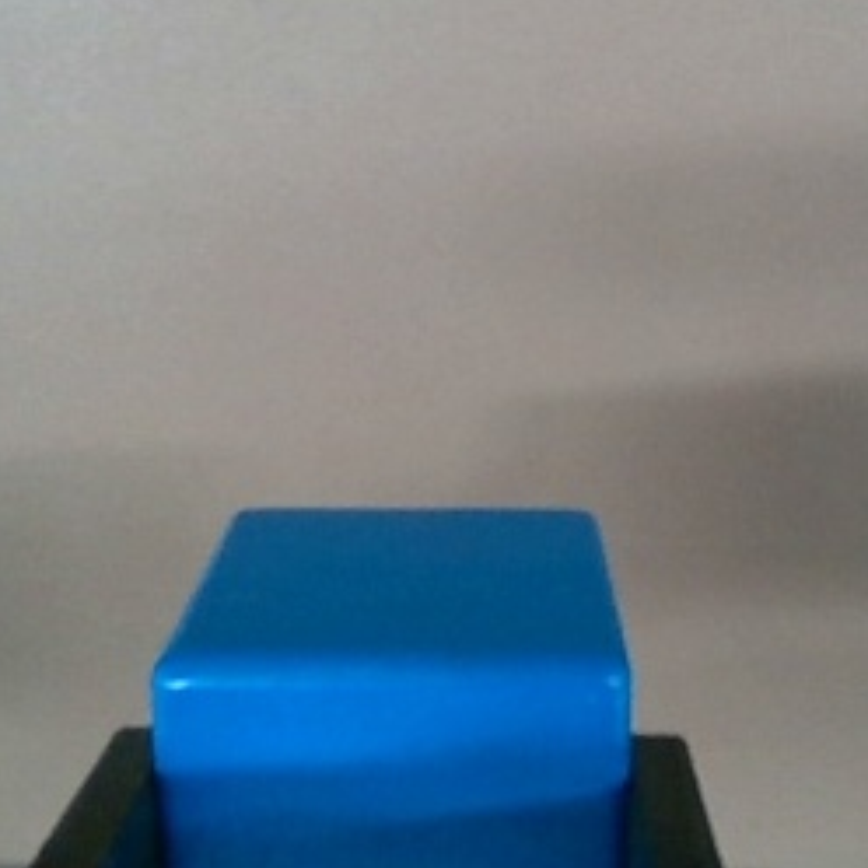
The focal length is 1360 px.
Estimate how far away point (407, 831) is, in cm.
14.5
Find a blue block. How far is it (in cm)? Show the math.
Location: (393, 687)
Endpoints: (159, 785), (624, 785)
Size in the image = 624 - 159 = 465 px
Actual size ≈ 5.0 cm
Depth = focal length · actual size / size in the image = 1360 · 5.0 / 465 = 14.6 cm
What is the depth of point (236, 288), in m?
0.329
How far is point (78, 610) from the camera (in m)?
0.350
